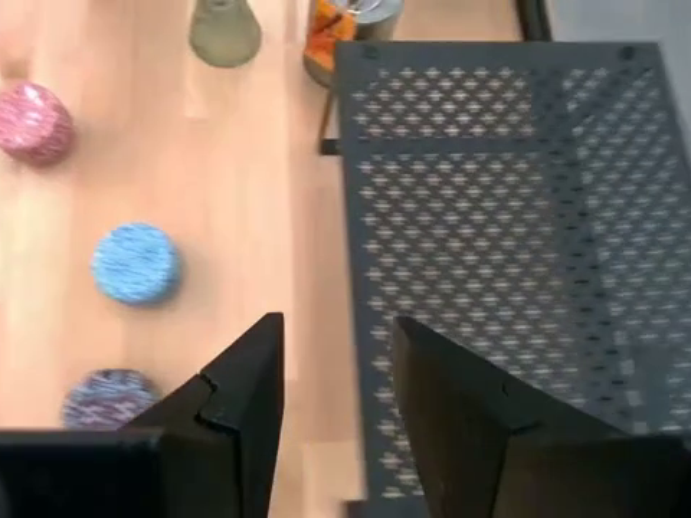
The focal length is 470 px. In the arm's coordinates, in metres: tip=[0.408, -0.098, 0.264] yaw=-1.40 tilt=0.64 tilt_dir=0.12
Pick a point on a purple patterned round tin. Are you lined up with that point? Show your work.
Purple patterned round tin: pixel (111, 399)
Where the gripper would land if lowered straight down: (302, 378)
Error right in the picture ~ -0.134 m
Error up in the picture ~ -0.017 m
Picture right, in the arm's axes = (cos(yaw), sin(yaw)) = (cos(-1.40), sin(-1.40)) = (0.170, -0.985)
Picture up, in the arm's axes = (-sin(yaw), cos(yaw)) = (0.985, 0.170)
Move = error right * picture right + error up * picture up = -0.134 * (0.170, -0.985) + (-0.017) * (0.985, 0.170) = (-0.040, 0.129) m
New position = tip + move = (0.408, -0.098) + (-0.040, 0.129) = (0.368, 0.031) m
Distance to move = sqrt((-0.040)**2 + 0.129**2) = 0.135 m
Lined up (within 0.02 m)? 0.135 >= 0.02, so no
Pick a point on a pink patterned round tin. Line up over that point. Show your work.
Pink patterned round tin: pixel (29, 118)
Where the gripper would land if lowered straight down: (302, 378)
Error right in the picture ~ -0.224 m
Error up in the picture ~ 0.200 m
Picture right, in the arm's axes = (cos(yaw), sin(yaw)) = (cos(-1.40), sin(-1.40)) = (0.170, -0.985)
Picture up, in the arm's axes = (-sin(yaw), cos(yaw)) = (0.985, 0.170)
Move = error right * picture right + error up * picture up = -0.224 * (0.170, -0.985) + 0.200 * (0.985, 0.170) = (0.159, 0.255) m
New position = tip + move = (0.408, -0.098) + (0.159, 0.255) = (0.567, 0.157) m
Distance to move = sqrt(0.159**2 + 0.255**2) = 0.301 m
Already lined up (within 0.02 m)? 0.301 >= 0.02, so no
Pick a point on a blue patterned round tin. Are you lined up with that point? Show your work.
Blue patterned round tin: pixel (137, 262)
Where the gripper would land if lowered straight down: (302, 378)
Error right in the picture ~ -0.126 m
Error up in the picture ~ 0.083 m
Picture right, in the arm's axes = (cos(yaw), sin(yaw)) = (cos(-1.40), sin(-1.40)) = (0.170, -0.985)
Picture up, in the arm's axes = (-sin(yaw), cos(yaw)) = (0.985, 0.170)
Move = error right * picture right + error up * picture up = -0.126 * (0.170, -0.985) + 0.083 * (0.985, 0.170) = (0.060, 0.138) m
New position = tip + move = (0.408, -0.098) + (0.060, 0.138) = (0.468, 0.040) m
Distance to move = sqrt(0.060**2 + 0.138**2) = 0.150 m
Lined up (within 0.02 m)? 0.150 >= 0.02, so no
